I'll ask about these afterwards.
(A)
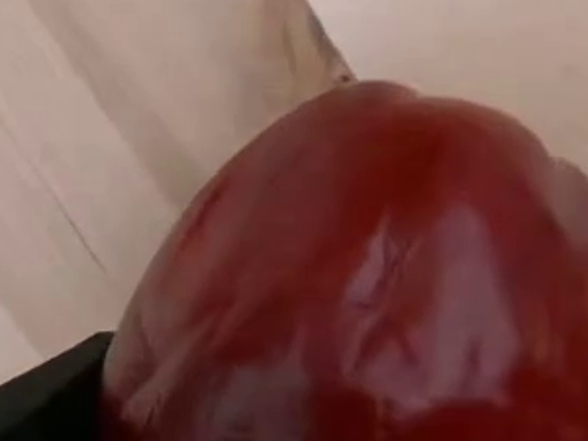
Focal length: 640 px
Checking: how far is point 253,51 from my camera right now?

0.126 m

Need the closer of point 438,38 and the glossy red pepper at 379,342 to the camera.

The glossy red pepper at 379,342

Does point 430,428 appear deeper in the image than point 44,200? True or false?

False

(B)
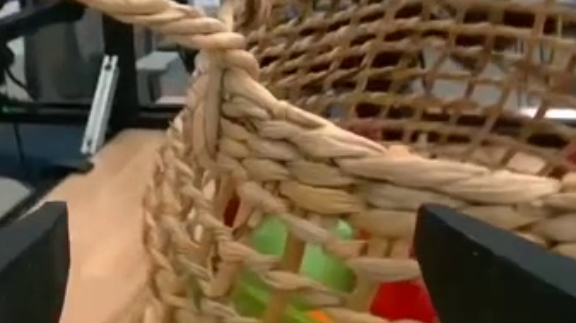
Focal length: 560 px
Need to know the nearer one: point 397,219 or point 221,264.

Point 397,219

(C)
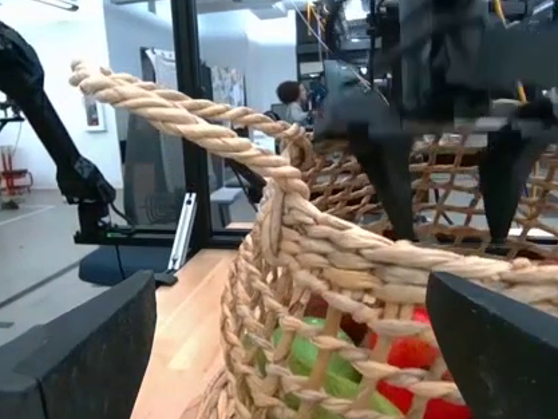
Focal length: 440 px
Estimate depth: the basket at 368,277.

0.155 m

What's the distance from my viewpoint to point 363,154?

0.284 m

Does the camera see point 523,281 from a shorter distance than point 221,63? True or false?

True

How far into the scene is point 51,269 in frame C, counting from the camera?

2.964 m

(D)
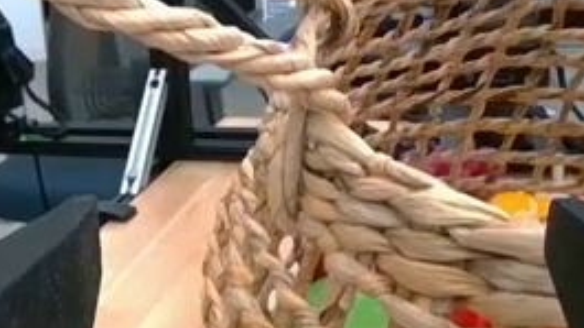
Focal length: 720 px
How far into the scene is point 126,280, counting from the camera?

0.560 m

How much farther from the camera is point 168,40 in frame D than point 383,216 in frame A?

0.088 m

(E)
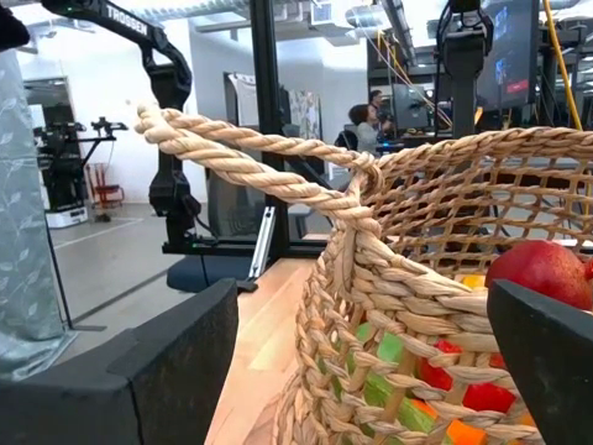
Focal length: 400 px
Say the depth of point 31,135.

2.266 m

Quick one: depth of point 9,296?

2.144 m

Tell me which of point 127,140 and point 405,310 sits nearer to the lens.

Point 405,310

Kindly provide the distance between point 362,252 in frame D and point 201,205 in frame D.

0.537 m

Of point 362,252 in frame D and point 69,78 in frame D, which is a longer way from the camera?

Point 69,78 in frame D

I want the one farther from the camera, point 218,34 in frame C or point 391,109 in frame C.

Point 218,34 in frame C

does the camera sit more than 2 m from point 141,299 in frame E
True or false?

True

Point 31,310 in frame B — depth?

0.080 m

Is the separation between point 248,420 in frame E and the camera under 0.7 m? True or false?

True

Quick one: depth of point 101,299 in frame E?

2.793 m

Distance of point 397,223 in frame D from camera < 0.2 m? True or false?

True

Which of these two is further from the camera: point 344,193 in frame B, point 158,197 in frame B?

Point 158,197 in frame B

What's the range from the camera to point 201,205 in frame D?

0.703 m

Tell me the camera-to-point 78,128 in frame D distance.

0.907 m

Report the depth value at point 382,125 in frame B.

0.439 m

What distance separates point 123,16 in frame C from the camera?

4.889 m

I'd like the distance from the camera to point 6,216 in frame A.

0.137 m

